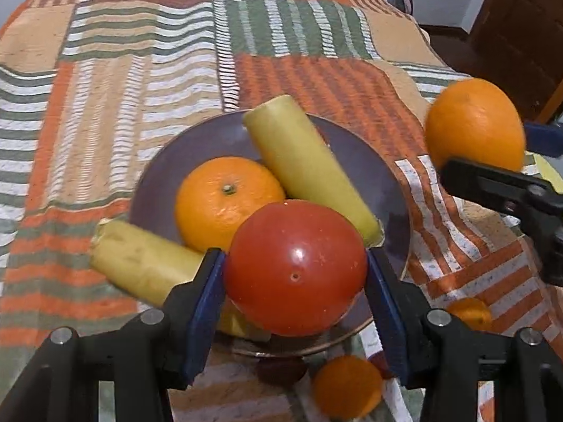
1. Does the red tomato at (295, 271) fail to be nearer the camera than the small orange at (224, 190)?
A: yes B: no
B
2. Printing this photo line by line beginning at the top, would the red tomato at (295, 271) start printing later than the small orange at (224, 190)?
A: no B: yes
B
